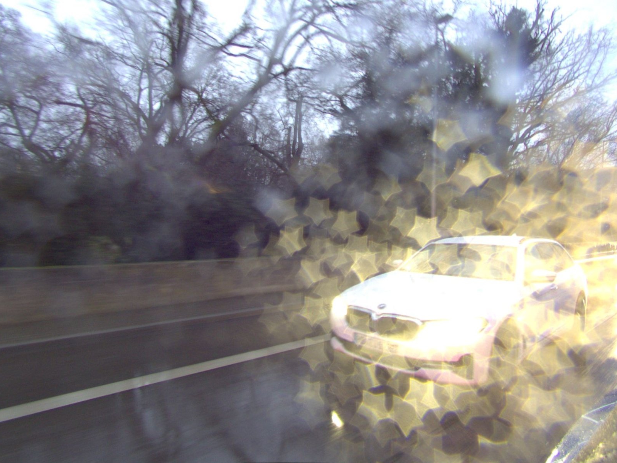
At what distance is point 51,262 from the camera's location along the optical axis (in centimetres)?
681

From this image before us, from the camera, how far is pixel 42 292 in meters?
5.46

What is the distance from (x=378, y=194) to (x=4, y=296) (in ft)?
33.8

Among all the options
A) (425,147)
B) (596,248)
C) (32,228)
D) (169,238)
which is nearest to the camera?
(32,228)

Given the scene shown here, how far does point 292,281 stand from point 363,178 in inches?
196

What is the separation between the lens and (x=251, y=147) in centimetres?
2263

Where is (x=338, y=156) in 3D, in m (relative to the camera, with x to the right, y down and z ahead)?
(0.94, -2.28, 12.19)

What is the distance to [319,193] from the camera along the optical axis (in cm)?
1261

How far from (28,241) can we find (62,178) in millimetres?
1229

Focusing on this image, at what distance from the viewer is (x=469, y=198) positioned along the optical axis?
16.4m

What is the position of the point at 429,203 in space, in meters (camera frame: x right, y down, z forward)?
(5.39, -1.20, 17.50)

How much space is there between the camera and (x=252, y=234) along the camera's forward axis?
9.50 meters

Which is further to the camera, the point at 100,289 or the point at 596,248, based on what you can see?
the point at 596,248

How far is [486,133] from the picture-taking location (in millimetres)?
16616

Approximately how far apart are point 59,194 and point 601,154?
37715mm

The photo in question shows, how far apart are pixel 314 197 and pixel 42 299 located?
8.53 m

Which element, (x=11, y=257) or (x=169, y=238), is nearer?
(x=11, y=257)

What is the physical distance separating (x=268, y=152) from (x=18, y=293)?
20331 mm

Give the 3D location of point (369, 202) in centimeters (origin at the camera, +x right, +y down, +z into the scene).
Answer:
(197, -90, 1262)

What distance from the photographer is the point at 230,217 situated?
9.06 meters

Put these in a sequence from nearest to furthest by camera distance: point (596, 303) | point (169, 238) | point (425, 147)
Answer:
point (596, 303)
point (169, 238)
point (425, 147)

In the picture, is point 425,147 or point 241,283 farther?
point 425,147

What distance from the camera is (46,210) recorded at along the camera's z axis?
21.7ft
